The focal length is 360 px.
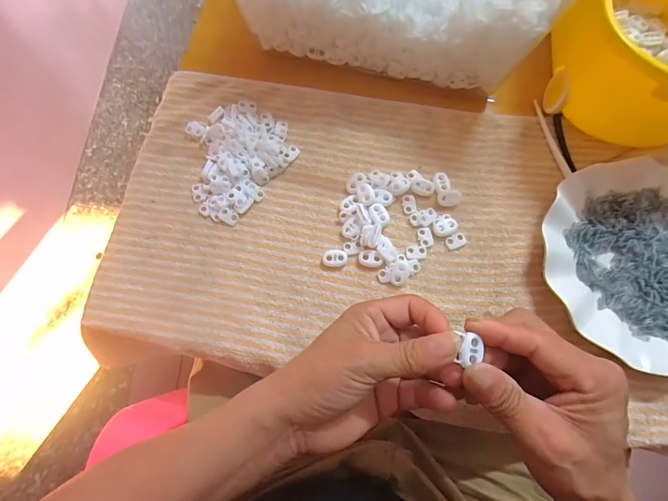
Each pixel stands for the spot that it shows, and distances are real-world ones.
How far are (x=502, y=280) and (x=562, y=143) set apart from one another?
0.157 m

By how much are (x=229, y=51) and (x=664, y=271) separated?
0.501 metres

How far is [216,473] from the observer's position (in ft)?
0.754

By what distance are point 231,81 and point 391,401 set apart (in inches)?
13.78

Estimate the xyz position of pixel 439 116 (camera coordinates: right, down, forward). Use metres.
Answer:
(0.109, -0.138, 0.370)

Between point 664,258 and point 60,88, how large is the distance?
1640 mm

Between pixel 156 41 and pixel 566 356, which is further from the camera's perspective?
pixel 156 41

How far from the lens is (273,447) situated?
0.760ft

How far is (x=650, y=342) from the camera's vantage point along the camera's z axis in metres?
0.294

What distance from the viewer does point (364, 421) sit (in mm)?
248

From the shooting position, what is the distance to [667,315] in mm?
300

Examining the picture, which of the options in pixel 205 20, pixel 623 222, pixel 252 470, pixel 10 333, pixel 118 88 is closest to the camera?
pixel 252 470

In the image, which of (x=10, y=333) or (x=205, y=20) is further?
(x=10, y=333)

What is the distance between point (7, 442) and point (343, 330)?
0.894 meters

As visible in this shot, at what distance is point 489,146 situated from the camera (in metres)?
0.356

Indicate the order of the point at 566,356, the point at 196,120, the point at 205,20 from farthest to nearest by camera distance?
the point at 205,20 > the point at 196,120 > the point at 566,356

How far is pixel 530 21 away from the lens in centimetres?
27.3

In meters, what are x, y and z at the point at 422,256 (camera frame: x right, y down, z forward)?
(0.081, 0.006, 0.327)

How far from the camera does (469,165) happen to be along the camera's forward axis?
13.84 inches

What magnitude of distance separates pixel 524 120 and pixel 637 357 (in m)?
0.236

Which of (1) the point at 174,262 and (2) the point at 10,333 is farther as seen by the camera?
(2) the point at 10,333

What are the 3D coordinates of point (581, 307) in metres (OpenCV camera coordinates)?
(0.209, 0.048, 0.304)

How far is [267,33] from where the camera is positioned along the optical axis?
0.357 meters
